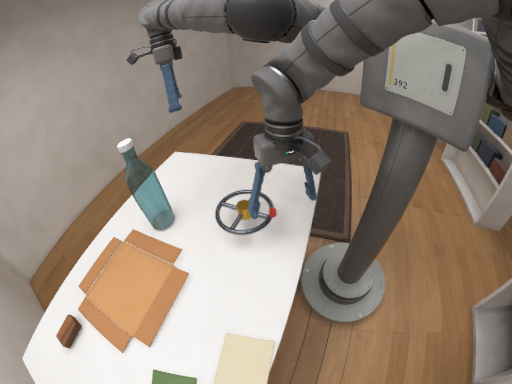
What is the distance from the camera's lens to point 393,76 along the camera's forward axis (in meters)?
0.354

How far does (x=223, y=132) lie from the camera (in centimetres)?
275.2

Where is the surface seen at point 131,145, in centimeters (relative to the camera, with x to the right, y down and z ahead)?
(-29.2, -10.9, 41.8)

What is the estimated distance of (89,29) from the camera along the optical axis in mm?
1240

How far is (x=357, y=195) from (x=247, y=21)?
1.720 m

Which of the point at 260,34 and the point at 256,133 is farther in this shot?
the point at 256,133

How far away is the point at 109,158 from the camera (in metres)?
2.094

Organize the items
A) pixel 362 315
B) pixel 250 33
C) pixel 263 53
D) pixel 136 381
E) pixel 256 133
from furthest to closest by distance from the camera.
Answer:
pixel 263 53 > pixel 256 133 > pixel 362 315 > pixel 136 381 > pixel 250 33

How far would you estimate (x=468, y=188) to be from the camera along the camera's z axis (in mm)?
1490

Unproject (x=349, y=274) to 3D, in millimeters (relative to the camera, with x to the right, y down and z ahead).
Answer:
(471, 415, 917)

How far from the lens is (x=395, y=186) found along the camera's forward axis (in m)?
0.527

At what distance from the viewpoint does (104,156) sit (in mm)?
2016

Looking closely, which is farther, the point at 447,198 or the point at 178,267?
the point at 447,198

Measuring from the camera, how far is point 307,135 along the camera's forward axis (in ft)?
1.101

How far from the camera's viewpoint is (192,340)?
0.341m

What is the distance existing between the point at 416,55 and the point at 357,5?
328 mm

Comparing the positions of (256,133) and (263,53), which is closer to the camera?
(256,133)

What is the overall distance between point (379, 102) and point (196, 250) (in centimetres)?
60.5

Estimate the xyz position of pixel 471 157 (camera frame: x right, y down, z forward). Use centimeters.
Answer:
(251.1, -40.2, 145.6)

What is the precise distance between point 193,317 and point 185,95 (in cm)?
361.1

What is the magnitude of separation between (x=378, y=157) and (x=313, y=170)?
87.67 inches

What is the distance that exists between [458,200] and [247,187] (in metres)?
2.274

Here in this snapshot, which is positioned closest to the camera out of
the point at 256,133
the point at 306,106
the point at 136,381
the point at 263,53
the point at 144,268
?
the point at 136,381
